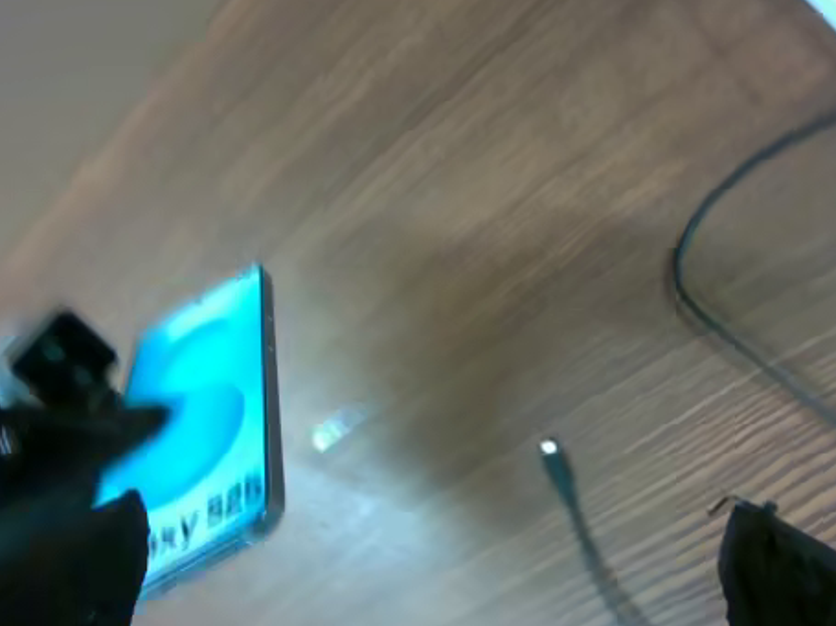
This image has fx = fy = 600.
The left/right displacement of the phone at 212,415 relative to the tool tip is 3.1 inches to the left.
The forward distance from the fingertips along the approach axis to the phone at 212,415 is 4.0 inches.
